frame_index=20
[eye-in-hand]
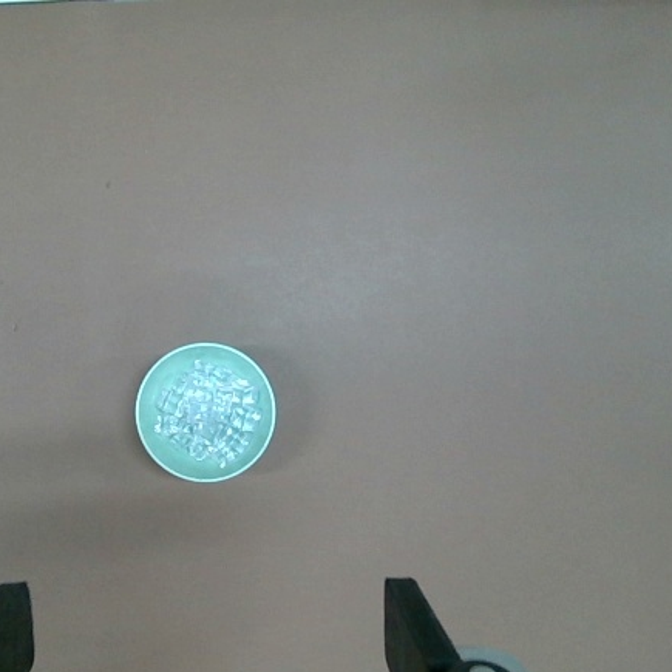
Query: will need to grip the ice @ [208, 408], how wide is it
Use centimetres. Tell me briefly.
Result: 9.6cm, roughly.
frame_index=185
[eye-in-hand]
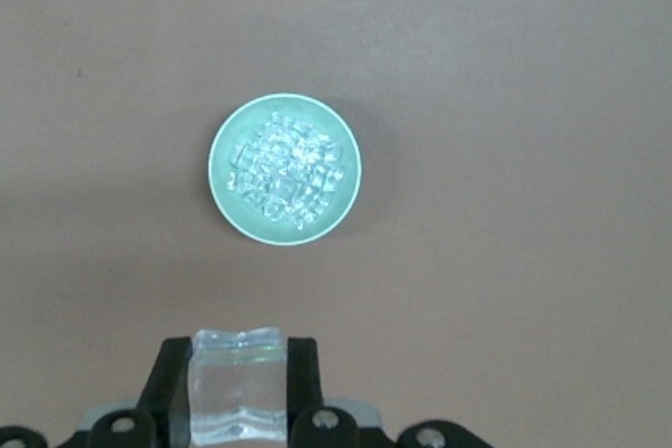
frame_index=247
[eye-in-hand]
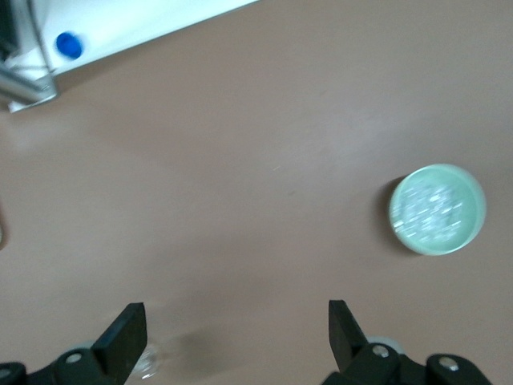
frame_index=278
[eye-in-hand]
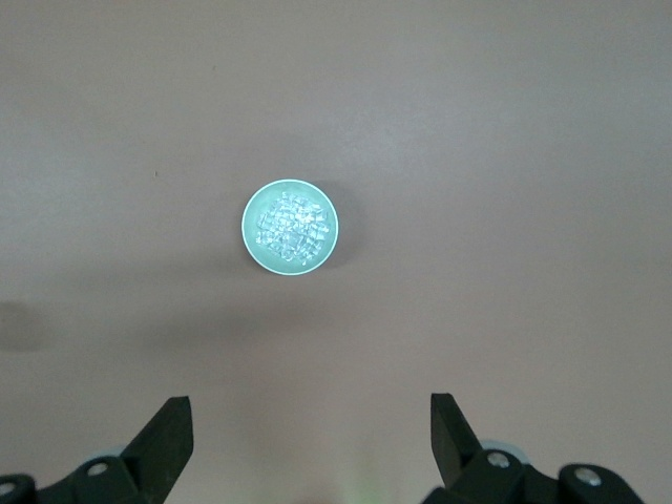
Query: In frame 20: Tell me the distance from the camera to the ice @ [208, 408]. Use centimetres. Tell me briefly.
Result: Roughly 60.2cm.
